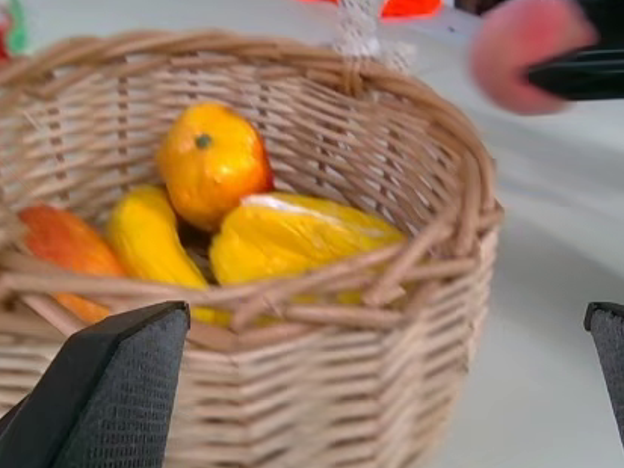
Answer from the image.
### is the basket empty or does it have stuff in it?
It has stuff in it

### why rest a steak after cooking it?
So it keeps its juices

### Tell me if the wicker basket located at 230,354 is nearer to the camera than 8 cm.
No

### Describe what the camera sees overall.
A woven wicker basket sits on a pale surface with a round orange fruit, yellow items and a reddish-orange item inside. Dark gripper parts show at the lower left and right edges. A blurry pink object is next to a black shape at the upper right.

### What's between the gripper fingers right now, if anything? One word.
Nothing

